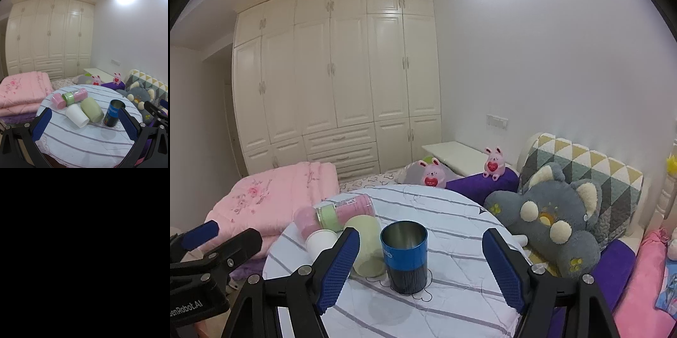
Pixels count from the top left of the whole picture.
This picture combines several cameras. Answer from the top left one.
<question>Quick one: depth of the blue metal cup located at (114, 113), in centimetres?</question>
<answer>approx. 26.4 centimetres</answer>
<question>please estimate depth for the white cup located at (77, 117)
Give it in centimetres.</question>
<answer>approx. 28.4 centimetres</answer>
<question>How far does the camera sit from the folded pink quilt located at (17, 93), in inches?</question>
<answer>approx. 26.2 inches</answer>
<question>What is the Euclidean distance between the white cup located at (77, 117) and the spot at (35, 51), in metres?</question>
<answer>approx. 1.899 metres</answer>
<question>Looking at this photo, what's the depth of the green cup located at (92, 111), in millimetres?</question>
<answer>approx. 313 millimetres</answer>
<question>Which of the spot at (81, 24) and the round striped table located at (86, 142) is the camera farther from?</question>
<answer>the spot at (81, 24)</answer>
